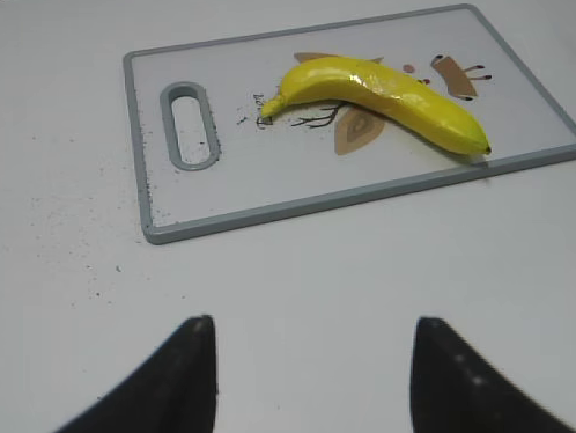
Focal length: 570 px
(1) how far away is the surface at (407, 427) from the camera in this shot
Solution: Approximately 0.328 metres.
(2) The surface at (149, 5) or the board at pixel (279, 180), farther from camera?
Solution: That's the surface at (149, 5).
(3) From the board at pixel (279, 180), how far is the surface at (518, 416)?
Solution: Close to 0.373 metres.
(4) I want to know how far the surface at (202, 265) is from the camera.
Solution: Roughly 0.406 metres from the viewpoint.
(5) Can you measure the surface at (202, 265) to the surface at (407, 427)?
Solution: roughly 0.174 metres
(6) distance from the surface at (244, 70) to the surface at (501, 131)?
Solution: Close to 0.239 metres.
